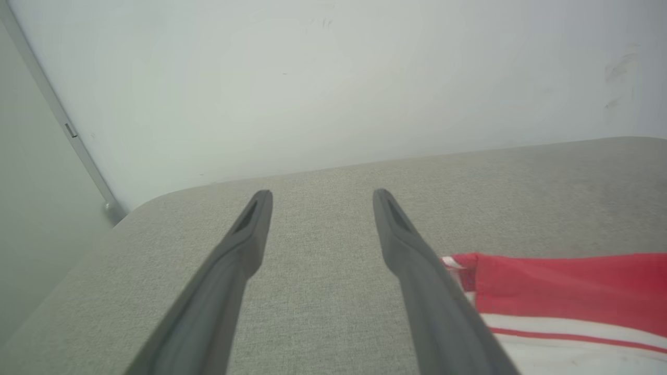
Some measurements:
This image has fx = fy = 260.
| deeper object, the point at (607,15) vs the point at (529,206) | point at (607,15) |
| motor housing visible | 0. |
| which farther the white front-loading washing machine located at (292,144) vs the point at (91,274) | Can't see any white front-loading washing machine. |
